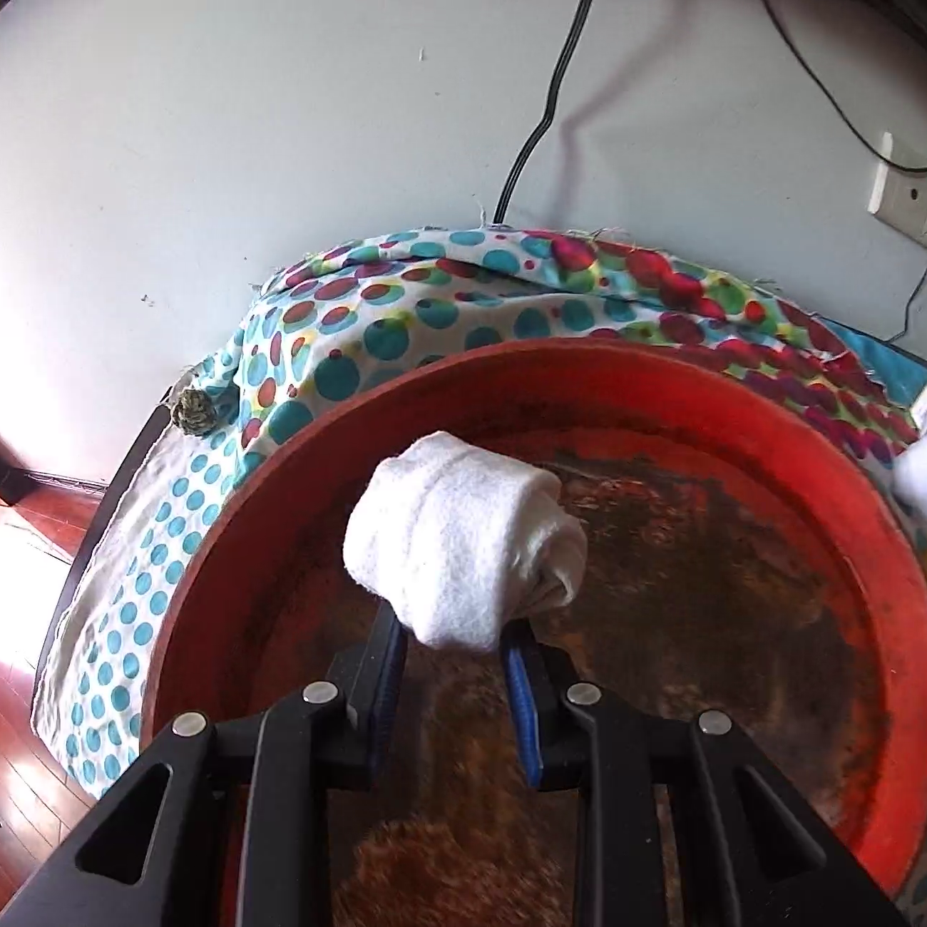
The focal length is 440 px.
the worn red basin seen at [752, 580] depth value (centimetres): 15.5
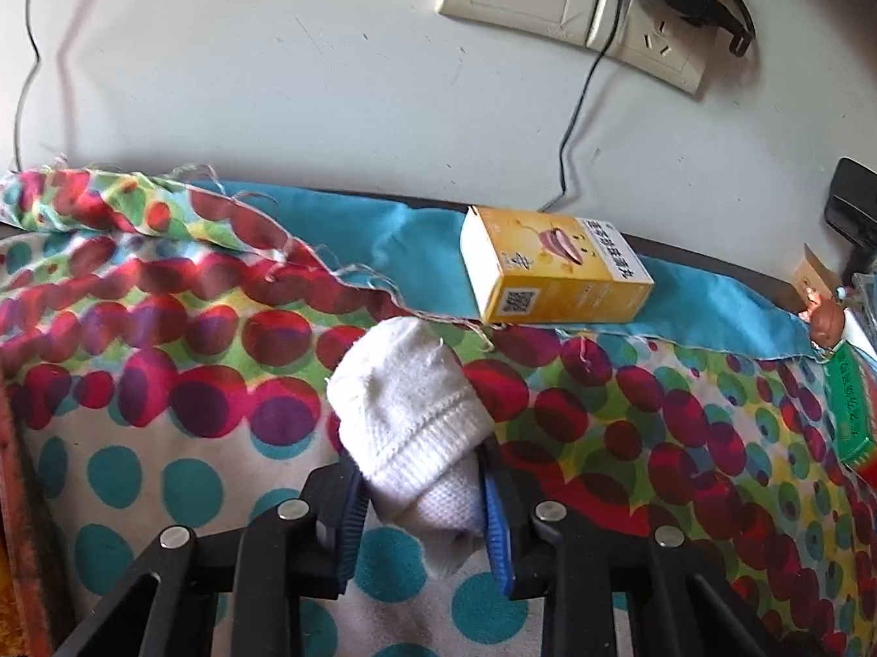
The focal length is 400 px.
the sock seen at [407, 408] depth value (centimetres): 9.5
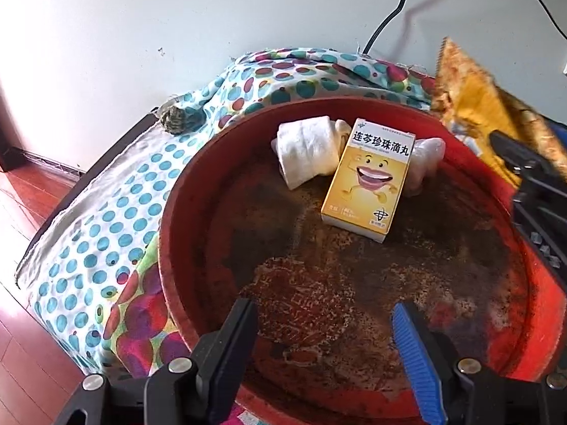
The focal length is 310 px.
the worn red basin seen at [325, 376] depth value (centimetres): 17.5
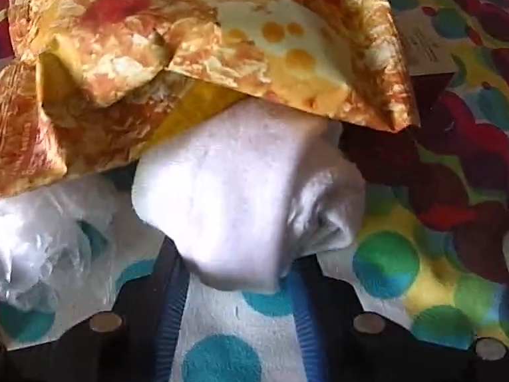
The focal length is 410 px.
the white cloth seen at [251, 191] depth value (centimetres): 9.6
